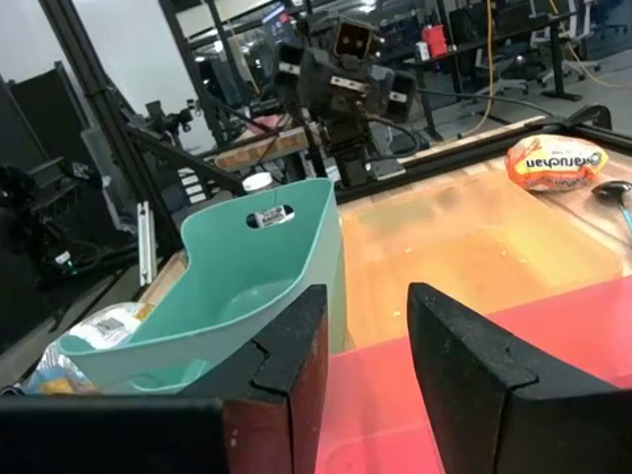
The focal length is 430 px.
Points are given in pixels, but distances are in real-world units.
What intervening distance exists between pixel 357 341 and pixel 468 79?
391.7 cm

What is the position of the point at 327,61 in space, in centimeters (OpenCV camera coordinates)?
(1.4, -21.9, 53.3)

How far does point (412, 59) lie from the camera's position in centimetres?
378.0

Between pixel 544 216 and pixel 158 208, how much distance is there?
25.03 inches

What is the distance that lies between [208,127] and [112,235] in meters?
1.42

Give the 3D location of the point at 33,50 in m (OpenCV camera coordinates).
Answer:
(-2.185, -1.444, 3.392)

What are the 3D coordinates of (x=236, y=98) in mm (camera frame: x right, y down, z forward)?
(-635, -1114, 3460)

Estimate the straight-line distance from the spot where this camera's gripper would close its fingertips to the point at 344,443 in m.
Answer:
0.22

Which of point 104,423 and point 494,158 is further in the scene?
point 494,158

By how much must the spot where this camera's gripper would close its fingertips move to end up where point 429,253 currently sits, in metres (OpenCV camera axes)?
(0.119, 0.001, 0.392)

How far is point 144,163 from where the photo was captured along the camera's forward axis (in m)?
0.77

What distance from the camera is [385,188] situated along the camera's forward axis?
75.1 centimetres

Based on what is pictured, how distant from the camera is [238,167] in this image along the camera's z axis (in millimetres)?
1689

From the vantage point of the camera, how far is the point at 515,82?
3.88 metres

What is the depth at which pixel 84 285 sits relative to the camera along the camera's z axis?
89.3cm

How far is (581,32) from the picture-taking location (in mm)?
4096

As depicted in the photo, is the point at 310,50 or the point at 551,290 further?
the point at 310,50

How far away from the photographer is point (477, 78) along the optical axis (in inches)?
147.24

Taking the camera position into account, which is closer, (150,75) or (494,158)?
(494,158)

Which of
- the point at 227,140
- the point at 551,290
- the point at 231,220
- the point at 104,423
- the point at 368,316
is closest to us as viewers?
the point at 104,423

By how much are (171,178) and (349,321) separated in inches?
21.73

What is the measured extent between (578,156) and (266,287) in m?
0.41

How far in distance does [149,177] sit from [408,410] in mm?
644

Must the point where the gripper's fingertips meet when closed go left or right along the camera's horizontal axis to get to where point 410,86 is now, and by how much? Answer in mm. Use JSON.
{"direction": "right", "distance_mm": 111}

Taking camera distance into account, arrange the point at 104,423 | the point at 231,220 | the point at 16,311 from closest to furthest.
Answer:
the point at 104,423, the point at 231,220, the point at 16,311

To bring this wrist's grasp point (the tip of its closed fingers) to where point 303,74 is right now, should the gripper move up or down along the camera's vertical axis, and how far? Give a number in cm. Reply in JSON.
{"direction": "up", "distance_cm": 22.2}

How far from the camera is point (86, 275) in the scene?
88.4 cm
